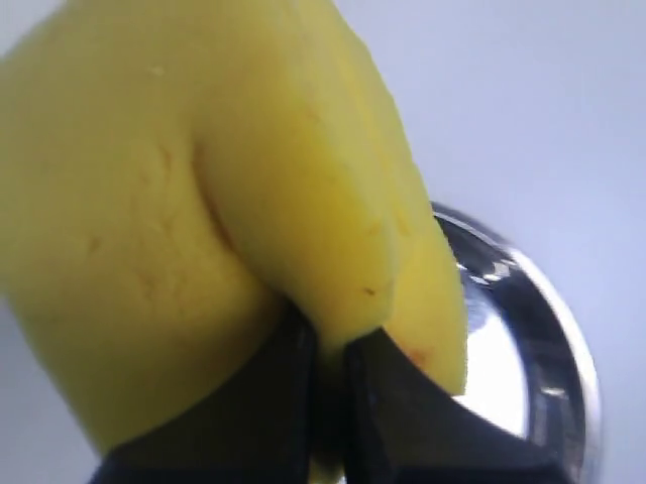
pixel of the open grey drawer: Not in the image
pixel of the shiny plate: (535, 332)
Euclidean the point at (535, 67)–the point at (47, 465): 423 millimetres
